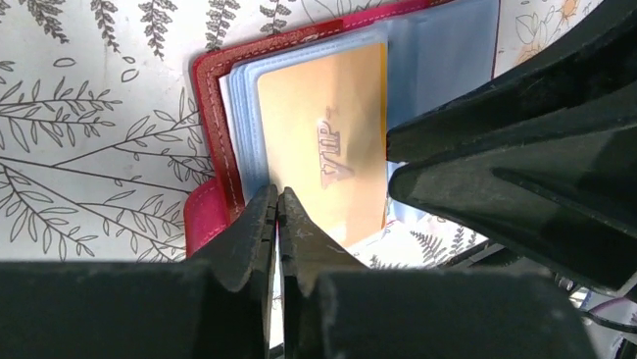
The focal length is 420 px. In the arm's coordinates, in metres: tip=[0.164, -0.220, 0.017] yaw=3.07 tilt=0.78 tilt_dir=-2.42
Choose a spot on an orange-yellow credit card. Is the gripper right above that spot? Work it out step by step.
Orange-yellow credit card: at (323, 128)
Where the gripper would land: (260, 184)
Gap right in the image ≈ 0.021 m
Gap up in the image ≈ 0.021 m
Image right, in the arm's axes = (cos(yaw), sin(yaw)) = (cos(3.07), sin(3.07)) = (-0.997, 0.072)
Image up, in the arm's axes = (-sin(yaw), cos(yaw)) = (-0.072, -0.997)
Move = gap right × image right + gap up × image up = 0.021 × (-0.997, 0.072) + 0.021 × (-0.072, -0.997) = (-0.022, -0.019) m
Goal = tip + move = (0.164, -0.220) + (-0.022, -0.019) = (0.142, -0.239) m
Length of the move = √((-0.022)² + (-0.019)²) = 0.029 m
Lined up (within 0.02 m)? 0.029 ≥ 0.02, so no
